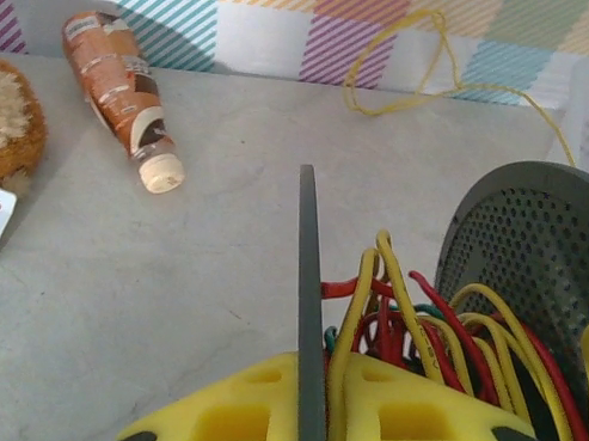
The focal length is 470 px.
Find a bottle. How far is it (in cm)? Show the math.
Location: (111, 69)
Endpoints: (85, 14), (167, 190)
Apparent span = sqrt((167 - 85)^2 + (190 - 14)^2) = 194 px
True span: about 16.5 cm
Distance = focal length * true span / apparent span = 470 * 16.5 / 194 = 40.0 cm
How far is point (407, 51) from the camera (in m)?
0.479
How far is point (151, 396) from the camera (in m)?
0.302
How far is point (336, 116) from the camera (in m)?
0.477
